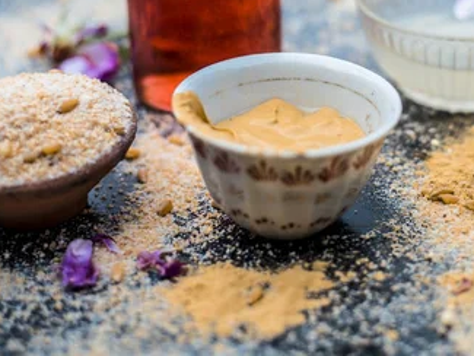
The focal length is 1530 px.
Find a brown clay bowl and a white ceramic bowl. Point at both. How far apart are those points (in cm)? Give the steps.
Brown clay bowl: at (32, 194), depth ≈ 56.2 cm
White ceramic bowl: at (289, 172), depth ≈ 54.9 cm
Difference in the image plane ≈ 9.5 cm
Depth difference = 56.2 − 54.9 = 1.3 cm
Straight-line distance = √(difference in the image plane² + depth difference²) = √(9.5² + 1.3²) = 9.6 cm
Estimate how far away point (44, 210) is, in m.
0.577
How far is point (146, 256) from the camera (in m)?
0.574
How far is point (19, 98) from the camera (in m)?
0.589
